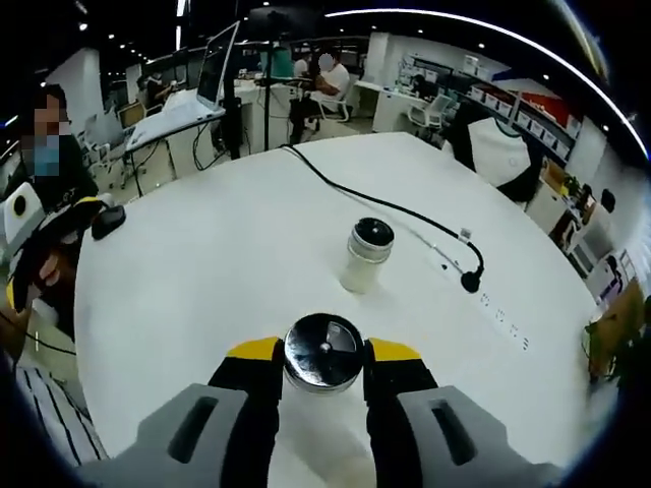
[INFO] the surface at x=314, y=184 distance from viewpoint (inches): 16.5
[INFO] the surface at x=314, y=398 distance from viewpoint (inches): 6.7
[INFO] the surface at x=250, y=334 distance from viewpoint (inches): 8.2
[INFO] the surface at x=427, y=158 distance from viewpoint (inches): 24.9
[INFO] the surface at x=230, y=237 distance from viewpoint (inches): 11.9
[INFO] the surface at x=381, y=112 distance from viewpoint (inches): 107.1
